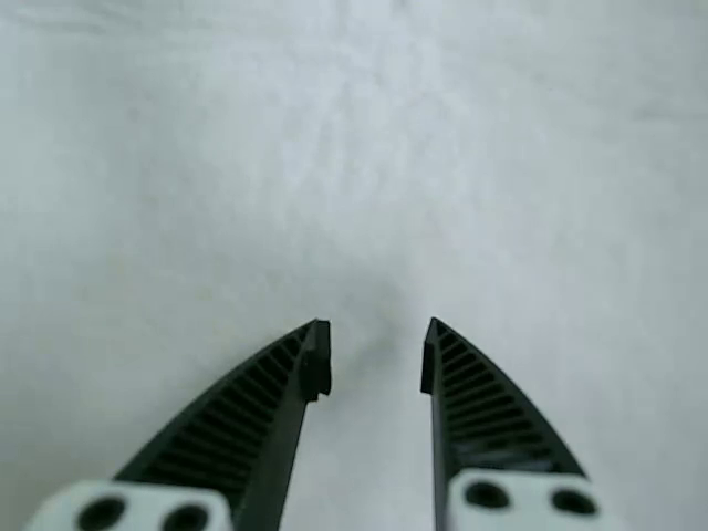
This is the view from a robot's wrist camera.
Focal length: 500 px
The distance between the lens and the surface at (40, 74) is 171 mm.
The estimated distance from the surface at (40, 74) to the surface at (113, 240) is 63 mm.
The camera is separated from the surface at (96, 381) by 169 mm.
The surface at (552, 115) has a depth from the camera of 191 mm.
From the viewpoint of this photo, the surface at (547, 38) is 190 mm away.
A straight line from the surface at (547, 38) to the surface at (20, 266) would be 206 mm long.
